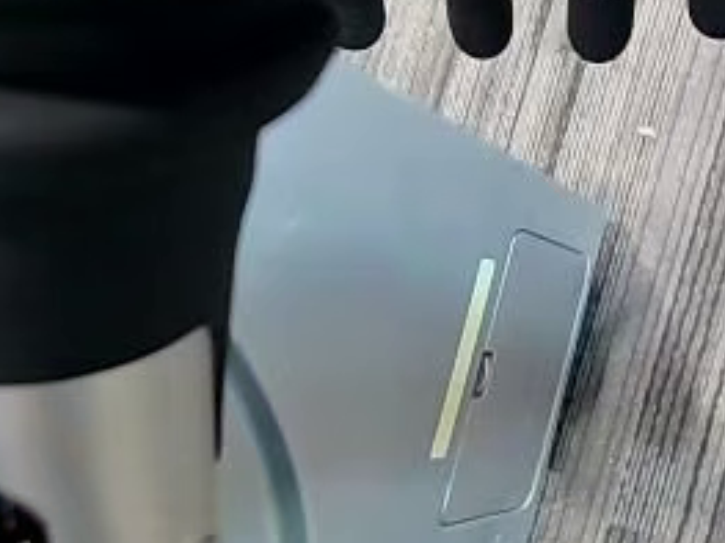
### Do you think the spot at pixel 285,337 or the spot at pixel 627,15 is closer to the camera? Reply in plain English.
Should be the spot at pixel 627,15.

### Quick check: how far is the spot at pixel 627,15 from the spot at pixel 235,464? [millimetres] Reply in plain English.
About 176 mm.

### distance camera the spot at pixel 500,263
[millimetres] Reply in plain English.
Depth: 412 mm.

